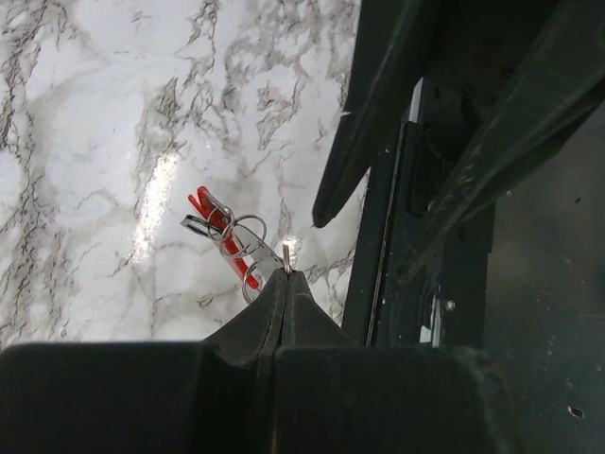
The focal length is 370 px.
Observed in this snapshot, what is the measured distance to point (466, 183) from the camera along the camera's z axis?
9.6cm

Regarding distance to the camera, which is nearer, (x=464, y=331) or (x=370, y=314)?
(x=370, y=314)

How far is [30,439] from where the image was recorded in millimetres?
29

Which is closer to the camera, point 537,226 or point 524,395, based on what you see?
point 524,395

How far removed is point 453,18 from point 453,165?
306 millimetres

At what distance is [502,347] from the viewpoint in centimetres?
39.2

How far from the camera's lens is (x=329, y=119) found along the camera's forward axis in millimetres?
383

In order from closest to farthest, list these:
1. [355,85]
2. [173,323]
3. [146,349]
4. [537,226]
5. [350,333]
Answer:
[146,349], [355,85], [173,323], [350,333], [537,226]

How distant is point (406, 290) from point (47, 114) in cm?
35.3

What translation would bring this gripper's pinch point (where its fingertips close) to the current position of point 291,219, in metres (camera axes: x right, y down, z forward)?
(-0.006, -0.030, 0.196)

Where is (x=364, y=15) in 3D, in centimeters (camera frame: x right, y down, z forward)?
(1.6, -5.8, 9.9)

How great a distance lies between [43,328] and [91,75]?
0.686 ft

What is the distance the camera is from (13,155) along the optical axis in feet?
0.920

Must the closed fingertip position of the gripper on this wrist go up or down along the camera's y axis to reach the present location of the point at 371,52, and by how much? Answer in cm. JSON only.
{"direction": "up", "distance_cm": 6.7}

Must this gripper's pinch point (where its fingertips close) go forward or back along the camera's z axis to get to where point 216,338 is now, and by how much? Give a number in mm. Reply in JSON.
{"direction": "back", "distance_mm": 67}

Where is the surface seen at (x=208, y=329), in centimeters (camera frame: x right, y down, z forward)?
(-7.8, 8.0, 30.0)

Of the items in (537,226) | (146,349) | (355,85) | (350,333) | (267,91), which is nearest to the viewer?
(146,349)

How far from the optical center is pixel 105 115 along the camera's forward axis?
309mm

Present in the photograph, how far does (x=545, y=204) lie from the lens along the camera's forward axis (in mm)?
462

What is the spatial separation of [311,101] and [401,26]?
0.974 ft

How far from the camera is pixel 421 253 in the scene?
0.108 metres

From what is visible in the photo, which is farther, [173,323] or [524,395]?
[524,395]

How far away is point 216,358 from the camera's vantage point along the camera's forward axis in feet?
0.131

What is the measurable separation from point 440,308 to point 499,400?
1.217 ft

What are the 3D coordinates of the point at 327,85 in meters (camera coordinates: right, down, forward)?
(0.024, -0.155, 0.392)

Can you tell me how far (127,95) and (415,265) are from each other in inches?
12.15

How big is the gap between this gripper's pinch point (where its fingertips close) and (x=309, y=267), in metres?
0.193
